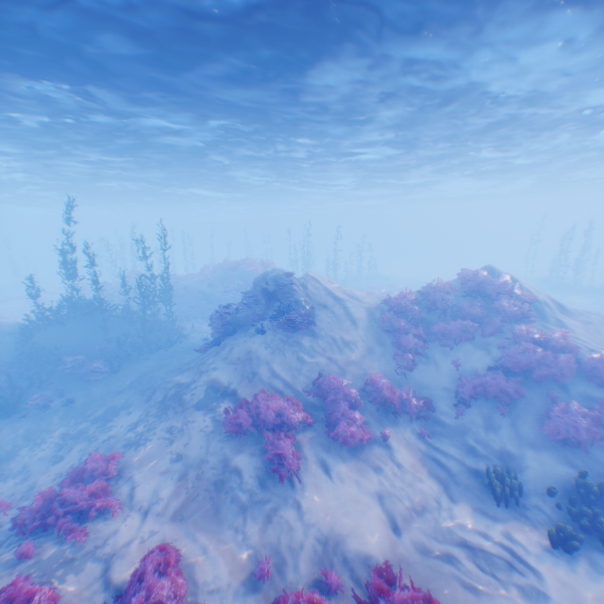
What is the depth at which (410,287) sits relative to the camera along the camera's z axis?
124 ft

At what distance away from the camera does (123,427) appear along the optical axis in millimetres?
11375

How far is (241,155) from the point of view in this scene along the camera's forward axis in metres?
23.2

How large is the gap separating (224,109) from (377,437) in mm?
16143

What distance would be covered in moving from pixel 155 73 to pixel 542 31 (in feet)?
44.5

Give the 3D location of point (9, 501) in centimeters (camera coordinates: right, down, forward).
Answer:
(-850, 581, 879)

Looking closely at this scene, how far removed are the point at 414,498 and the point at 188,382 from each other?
887 cm

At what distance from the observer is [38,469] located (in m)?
10.6

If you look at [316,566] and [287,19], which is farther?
[287,19]

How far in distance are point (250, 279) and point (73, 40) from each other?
716 inches

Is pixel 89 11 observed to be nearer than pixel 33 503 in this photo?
No

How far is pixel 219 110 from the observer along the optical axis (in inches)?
597

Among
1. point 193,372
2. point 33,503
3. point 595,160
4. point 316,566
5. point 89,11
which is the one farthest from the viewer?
point 595,160

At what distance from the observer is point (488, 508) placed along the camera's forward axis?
8.22 meters

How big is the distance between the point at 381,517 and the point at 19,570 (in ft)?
25.4

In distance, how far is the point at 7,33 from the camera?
9.25 m

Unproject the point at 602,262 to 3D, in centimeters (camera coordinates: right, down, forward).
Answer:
(6084, -793, 6112)

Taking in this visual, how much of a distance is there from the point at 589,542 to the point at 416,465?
4003 mm

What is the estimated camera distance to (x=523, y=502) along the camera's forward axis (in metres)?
8.29

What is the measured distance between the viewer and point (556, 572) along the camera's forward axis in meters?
6.59

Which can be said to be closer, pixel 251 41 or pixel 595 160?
pixel 251 41

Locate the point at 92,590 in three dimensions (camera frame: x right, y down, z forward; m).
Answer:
(-3.87, 5.34, 5.59)

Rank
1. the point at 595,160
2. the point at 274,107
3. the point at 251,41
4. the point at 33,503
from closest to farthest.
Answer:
the point at 33,503, the point at 251,41, the point at 274,107, the point at 595,160
